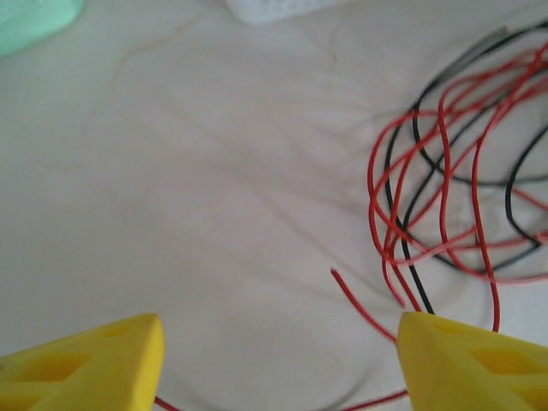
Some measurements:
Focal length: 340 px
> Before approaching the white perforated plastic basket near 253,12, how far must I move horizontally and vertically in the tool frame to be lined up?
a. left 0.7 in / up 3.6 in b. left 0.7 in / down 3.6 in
a. left 0.7 in / up 3.6 in
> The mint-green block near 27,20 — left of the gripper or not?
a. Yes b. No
a. Yes
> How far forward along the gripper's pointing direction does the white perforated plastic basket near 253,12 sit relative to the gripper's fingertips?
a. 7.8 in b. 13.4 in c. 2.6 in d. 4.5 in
a. 7.8 in
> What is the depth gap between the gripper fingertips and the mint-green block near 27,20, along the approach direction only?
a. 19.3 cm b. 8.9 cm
a. 19.3 cm
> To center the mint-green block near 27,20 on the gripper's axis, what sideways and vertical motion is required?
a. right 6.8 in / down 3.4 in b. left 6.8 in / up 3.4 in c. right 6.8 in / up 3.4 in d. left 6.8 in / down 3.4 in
b. left 6.8 in / up 3.4 in
